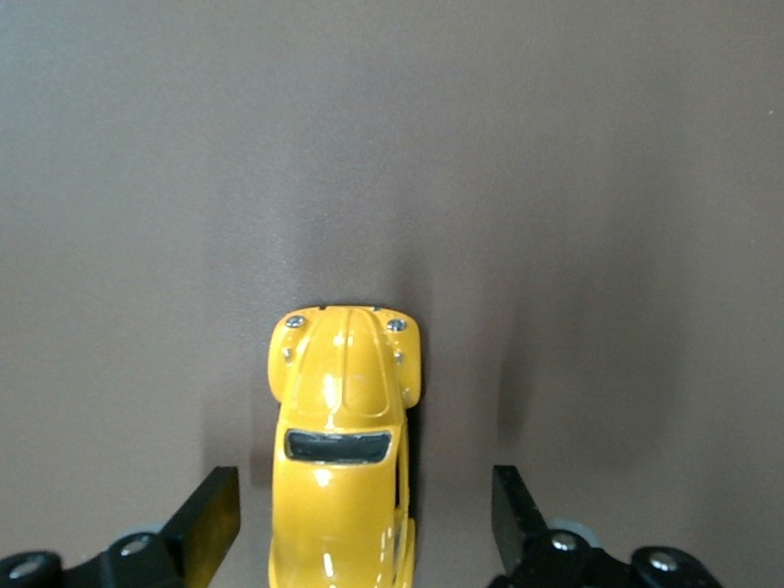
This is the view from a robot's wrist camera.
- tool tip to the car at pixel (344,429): 44mm.
